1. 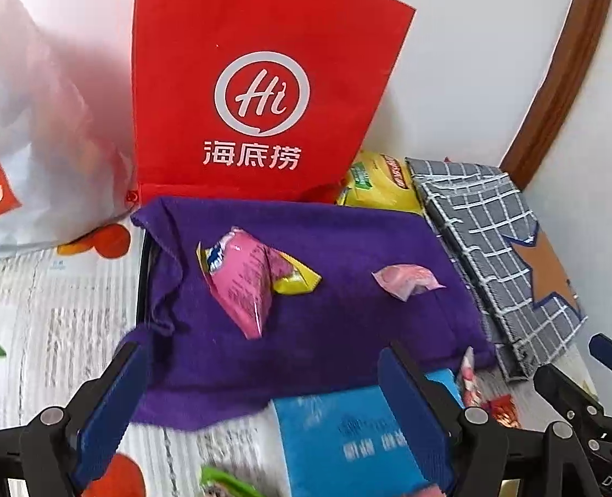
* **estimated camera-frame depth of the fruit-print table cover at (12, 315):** 0.216 m.
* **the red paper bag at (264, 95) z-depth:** 0.274 m.
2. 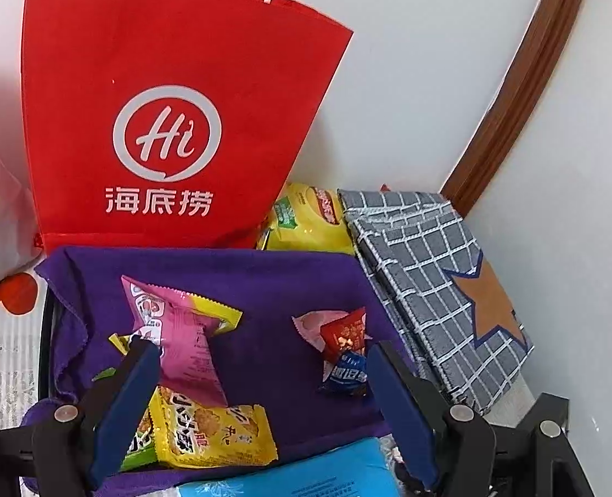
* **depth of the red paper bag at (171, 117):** 0.218 m.
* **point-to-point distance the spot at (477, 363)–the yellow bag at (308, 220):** 0.291 m.
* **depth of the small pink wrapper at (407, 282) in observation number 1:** 0.350 m.
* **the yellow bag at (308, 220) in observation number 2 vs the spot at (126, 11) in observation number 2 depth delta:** 0.267 m.
